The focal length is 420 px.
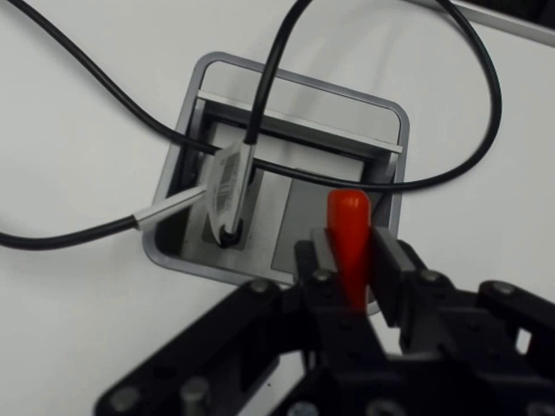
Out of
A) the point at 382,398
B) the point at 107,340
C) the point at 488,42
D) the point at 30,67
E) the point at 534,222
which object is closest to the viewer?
the point at 382,398

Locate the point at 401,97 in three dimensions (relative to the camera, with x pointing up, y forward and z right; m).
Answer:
(0.082, 0.319, 0.092)

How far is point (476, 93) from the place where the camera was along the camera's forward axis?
0.333 m

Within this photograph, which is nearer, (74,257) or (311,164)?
(74,257)

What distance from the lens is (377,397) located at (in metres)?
0.076

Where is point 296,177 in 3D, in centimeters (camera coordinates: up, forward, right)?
(1.9, 25.9, 1.1)

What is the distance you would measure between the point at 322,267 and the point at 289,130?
6.41 inches

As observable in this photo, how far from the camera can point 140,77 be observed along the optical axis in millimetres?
283

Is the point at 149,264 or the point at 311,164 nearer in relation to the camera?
the point at 149,264

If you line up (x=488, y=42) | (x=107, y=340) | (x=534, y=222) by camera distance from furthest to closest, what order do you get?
(x=488, y=42), (x=534, y=222), (x=107, y=340)

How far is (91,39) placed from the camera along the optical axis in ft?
0.932

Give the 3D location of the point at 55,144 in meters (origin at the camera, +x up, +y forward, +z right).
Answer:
(0.039, 0.262, -0.138)

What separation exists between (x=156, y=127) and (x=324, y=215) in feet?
0.398

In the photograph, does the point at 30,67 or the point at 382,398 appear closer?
the point at 382,398

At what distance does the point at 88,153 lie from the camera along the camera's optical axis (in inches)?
10.38

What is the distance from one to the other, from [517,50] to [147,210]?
1.071 feet

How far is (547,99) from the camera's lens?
0.347 metres

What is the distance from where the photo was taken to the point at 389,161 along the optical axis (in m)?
0.295

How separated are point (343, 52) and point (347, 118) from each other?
5.9 cm

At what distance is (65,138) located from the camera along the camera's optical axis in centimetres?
26.4

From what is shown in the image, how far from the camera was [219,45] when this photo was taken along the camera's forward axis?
0.984 feet

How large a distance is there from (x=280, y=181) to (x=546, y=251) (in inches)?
7.88

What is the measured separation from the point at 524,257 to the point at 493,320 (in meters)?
0.238
